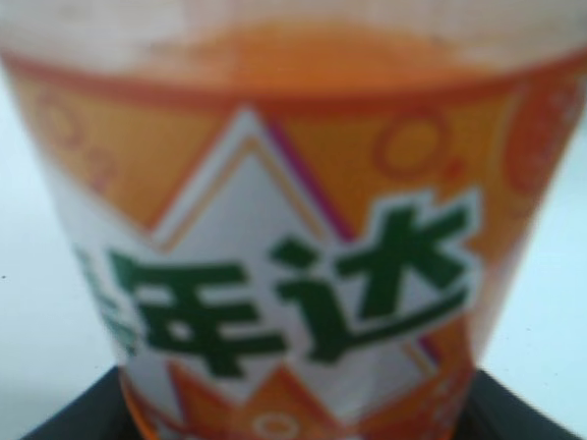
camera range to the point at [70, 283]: 0.215m.
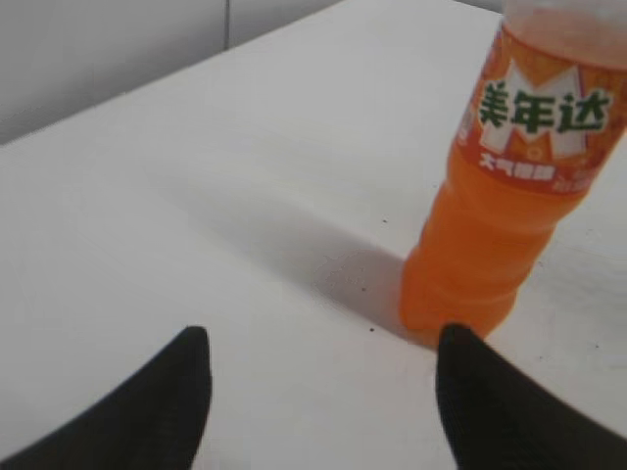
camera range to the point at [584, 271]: 0.308m.
